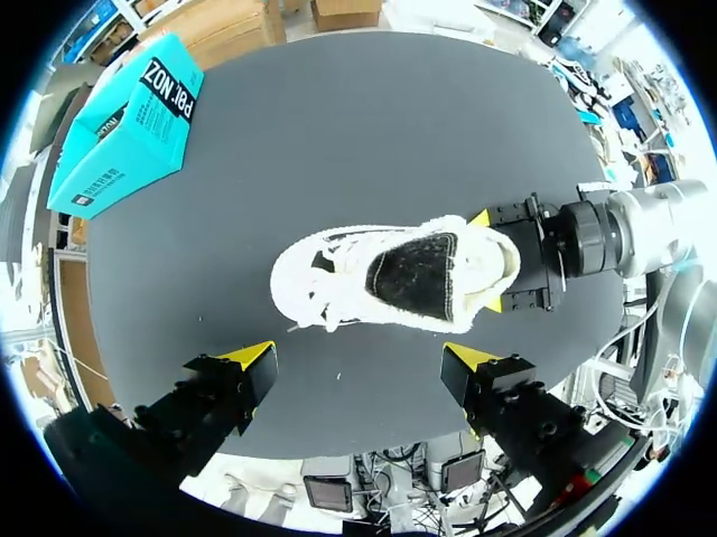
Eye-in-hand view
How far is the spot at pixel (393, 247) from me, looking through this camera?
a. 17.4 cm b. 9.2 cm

a

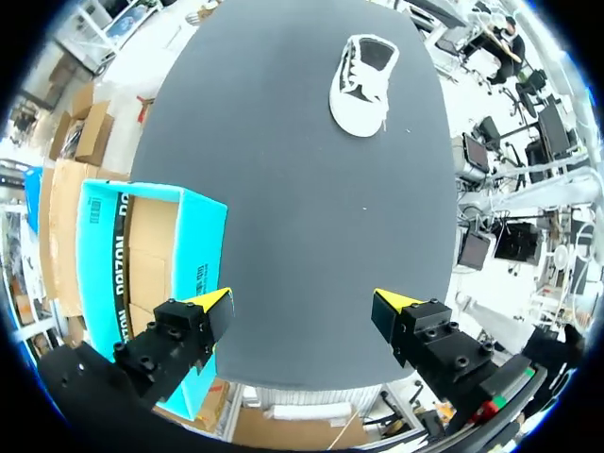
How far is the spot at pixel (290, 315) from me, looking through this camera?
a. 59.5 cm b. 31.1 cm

b

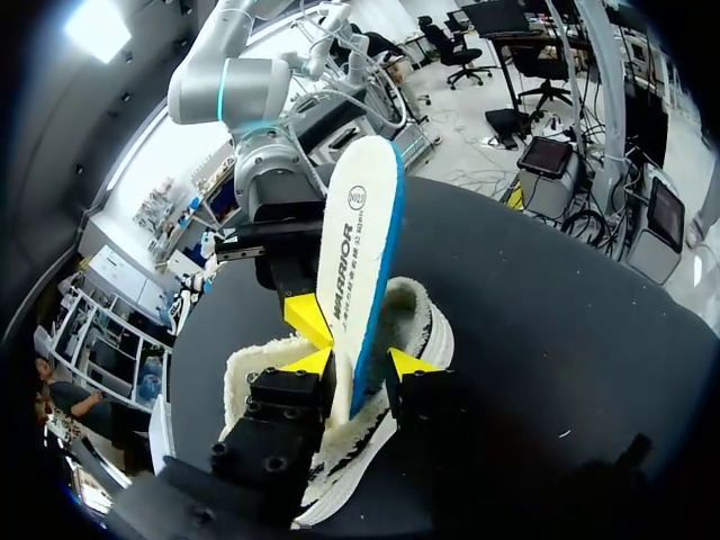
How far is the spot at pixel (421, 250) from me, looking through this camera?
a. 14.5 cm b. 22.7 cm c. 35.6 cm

b

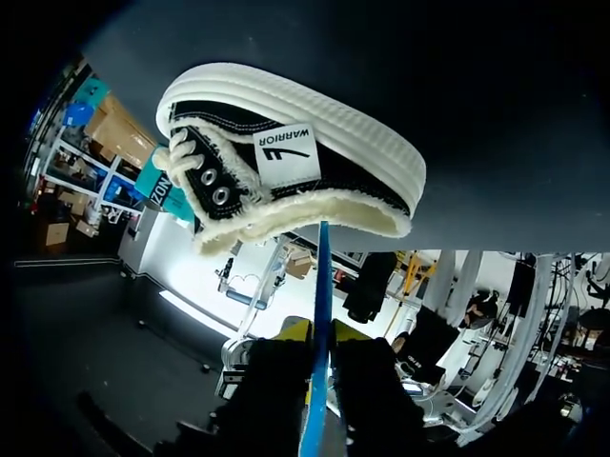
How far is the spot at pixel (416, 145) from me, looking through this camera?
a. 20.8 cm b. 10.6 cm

b

